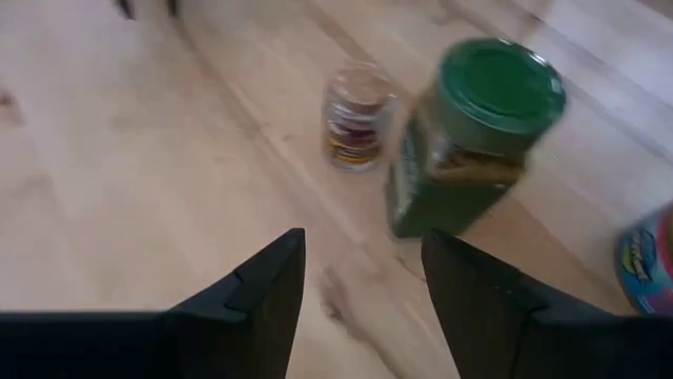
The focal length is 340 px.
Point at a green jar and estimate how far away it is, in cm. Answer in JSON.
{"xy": [491, 101], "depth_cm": 11.3}
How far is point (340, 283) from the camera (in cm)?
18.7
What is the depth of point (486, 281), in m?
0.070
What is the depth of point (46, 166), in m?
0.209
